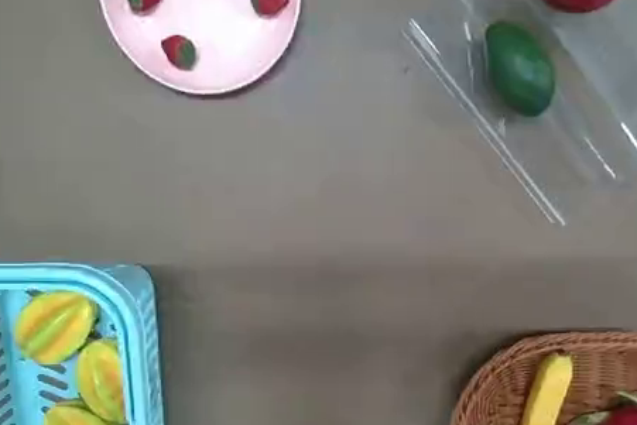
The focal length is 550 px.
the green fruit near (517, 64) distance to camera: 0.520 metres
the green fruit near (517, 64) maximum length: 0.096 metres
